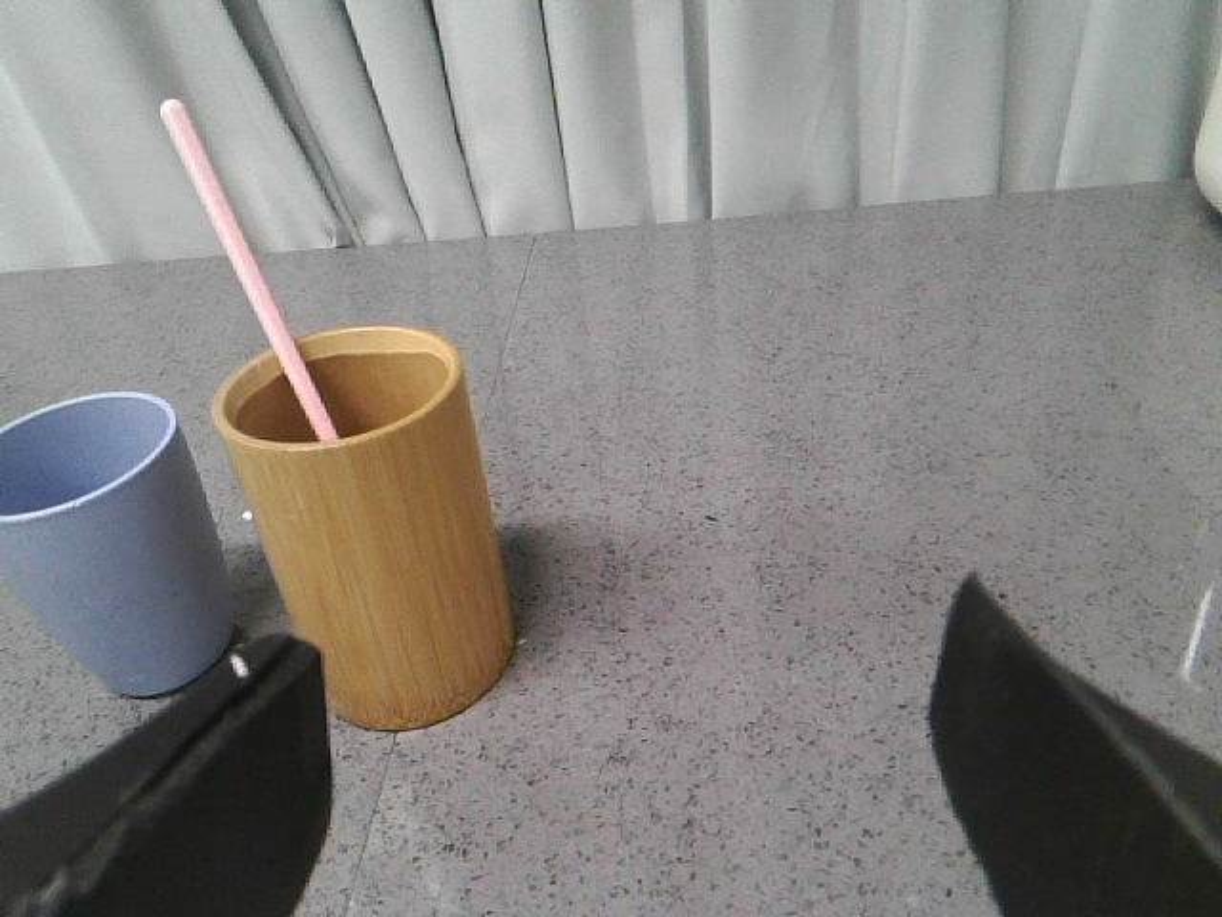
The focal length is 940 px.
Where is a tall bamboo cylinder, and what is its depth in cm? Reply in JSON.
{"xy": [373, 526], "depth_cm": 30.1}
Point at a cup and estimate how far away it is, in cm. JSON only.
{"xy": [107, 533], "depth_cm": 32.6}
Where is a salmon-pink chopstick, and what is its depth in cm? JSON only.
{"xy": [251, 272], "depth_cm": 32.8}
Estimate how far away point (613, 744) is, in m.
0.34
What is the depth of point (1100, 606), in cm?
37.1
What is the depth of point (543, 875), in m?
0.30
